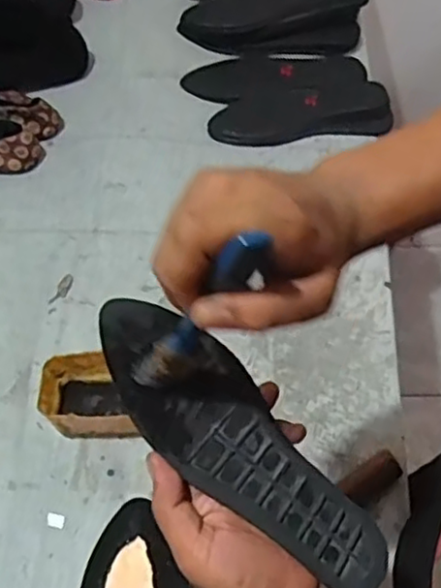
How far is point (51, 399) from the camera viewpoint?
71.7 cm

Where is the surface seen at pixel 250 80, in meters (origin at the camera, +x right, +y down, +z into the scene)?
(0.042, -0.294, 0.945)

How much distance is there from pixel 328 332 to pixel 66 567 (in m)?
0.378

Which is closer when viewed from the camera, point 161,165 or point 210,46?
point 161,165

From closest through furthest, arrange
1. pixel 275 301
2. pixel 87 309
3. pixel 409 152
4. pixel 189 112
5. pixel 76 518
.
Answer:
1. pixel 275 301
2. pixel 409 152
3. pixel 76 518
4. pixel 87 309
5. pixel 189 112

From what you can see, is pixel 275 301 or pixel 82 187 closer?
pixel 275 301

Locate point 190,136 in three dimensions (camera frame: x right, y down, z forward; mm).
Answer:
(-40, -215, 933)

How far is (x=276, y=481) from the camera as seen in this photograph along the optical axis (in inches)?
16.38

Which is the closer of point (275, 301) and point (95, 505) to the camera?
point (275, 301)

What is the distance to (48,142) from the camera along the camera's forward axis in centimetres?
93.9

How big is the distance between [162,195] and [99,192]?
0.083m

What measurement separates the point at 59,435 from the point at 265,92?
1.755 ft

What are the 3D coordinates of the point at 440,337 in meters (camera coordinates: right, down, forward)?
(0.538, 0.107, 1.622)

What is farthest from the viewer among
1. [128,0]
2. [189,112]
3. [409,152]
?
[128,0]

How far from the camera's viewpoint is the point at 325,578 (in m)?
0.403

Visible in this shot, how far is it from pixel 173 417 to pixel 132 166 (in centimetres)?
55.5

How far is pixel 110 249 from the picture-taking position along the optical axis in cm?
85.5

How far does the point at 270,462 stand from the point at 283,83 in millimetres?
656

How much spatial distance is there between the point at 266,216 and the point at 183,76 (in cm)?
75.6

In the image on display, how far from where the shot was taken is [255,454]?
0.418m

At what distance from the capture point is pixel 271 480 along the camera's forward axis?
415 mm

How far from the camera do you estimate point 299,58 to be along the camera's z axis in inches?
38.76

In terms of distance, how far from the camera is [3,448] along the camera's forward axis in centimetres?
73.4
